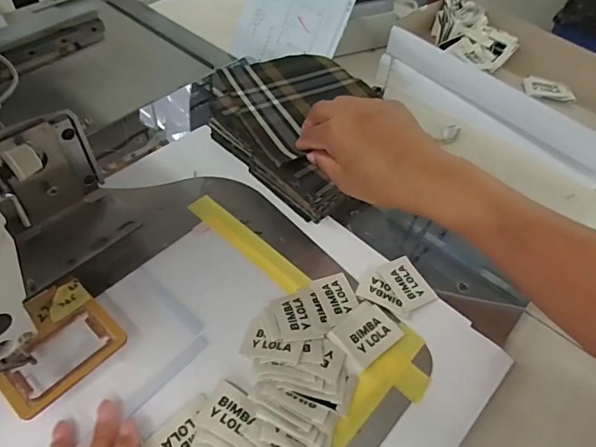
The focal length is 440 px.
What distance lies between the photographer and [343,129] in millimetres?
340

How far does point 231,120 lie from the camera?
0.46 meters

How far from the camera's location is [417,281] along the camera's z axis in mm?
392

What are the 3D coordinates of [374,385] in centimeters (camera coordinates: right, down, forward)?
(5.7, 12.2, 33.4)

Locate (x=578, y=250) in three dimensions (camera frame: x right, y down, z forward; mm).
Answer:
(193, 19, 306)

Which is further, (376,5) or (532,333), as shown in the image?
(376,5)

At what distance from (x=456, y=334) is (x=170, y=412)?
22.9 centimetres

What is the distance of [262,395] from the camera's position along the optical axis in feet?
1.03

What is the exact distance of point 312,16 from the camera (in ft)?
1.87

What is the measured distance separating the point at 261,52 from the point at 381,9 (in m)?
0.19

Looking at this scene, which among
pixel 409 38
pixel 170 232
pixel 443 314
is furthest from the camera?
pixel 409 38

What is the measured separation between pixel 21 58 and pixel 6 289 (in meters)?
0.41

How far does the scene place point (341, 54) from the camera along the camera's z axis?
665 mm

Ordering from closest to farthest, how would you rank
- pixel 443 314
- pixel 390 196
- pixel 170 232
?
pixel 390 196
pixel 443 314
pixel 170 232

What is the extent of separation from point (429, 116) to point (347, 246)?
0.883 feet

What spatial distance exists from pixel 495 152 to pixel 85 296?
479 mm

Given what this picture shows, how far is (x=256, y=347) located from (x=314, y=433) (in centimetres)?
7.7

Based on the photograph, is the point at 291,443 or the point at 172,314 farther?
the point at 172,314

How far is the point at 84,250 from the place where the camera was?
0.36 meters

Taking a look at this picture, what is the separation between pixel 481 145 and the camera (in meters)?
0.56

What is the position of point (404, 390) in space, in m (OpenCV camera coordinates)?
(0.080, 0.126, 0.334)

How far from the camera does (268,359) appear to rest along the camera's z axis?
335 millimetres
